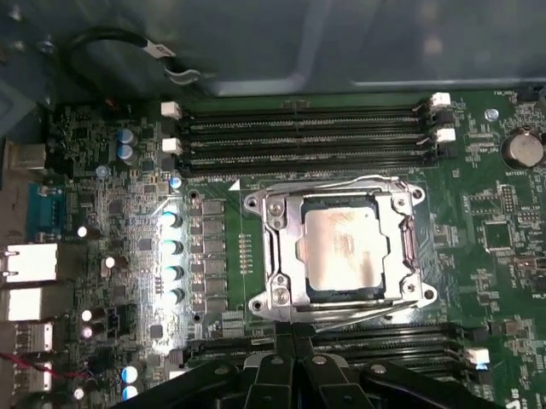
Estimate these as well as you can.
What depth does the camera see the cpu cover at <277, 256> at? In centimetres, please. The cpu cover at <277, 256> sits about 18.0 centimetres away.
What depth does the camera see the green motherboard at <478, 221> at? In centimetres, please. The green motherboard at <478, 221> sits about 19.3 centimetres away.
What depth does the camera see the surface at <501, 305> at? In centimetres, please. The surface at <501, 305> sits about 18.7 centimetres away.
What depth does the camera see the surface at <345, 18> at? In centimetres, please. The surface at <345, 18> sits about 13.9 centimetres away.
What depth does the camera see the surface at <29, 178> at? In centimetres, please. The surface at <29, 178> sits about 17.3 centimetres away.
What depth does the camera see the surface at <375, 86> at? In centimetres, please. The surface at <375, 86> sits about 19.6 centimetres away.
